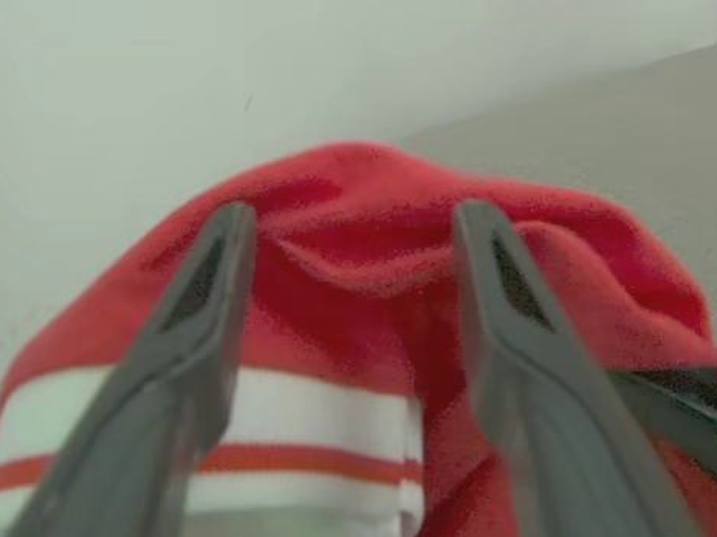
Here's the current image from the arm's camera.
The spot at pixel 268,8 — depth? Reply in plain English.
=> The spot at pixel 268,8 lies at roughly 25.6 in from the camera.
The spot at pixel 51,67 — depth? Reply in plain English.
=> The spot at pixel 51,67 lies at roughly 20.6 in from the camera.
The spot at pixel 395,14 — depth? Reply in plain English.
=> The spot at pixel 395,14 lies at roughly 30.7 in from the camera.
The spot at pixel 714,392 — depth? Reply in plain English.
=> The spot at pixel 714,392 lies at roughly 5.1 in from the camera.
